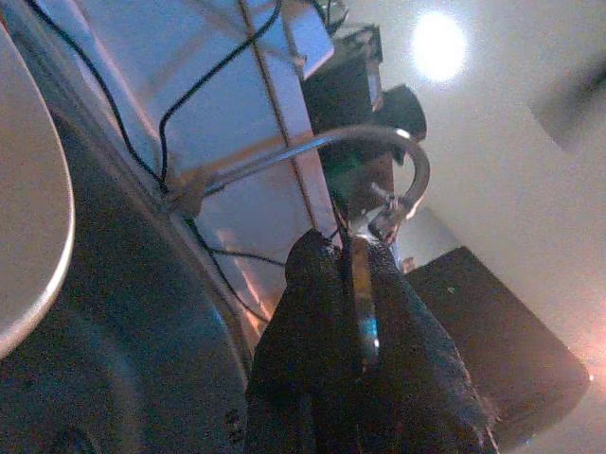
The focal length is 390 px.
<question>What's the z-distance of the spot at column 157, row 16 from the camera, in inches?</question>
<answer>15.5 inches.</answer>
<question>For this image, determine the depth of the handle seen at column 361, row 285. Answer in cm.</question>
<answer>7.2 centimeters.</answer>
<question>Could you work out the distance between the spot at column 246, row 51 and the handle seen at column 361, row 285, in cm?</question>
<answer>43.5 centimeters.</answer>
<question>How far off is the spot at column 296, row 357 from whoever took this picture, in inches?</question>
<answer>2.5 inches.</answer>
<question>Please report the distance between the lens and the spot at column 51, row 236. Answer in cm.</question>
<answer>11.7 centimeters.</answer>
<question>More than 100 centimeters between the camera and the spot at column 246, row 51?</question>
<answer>No.</answer>
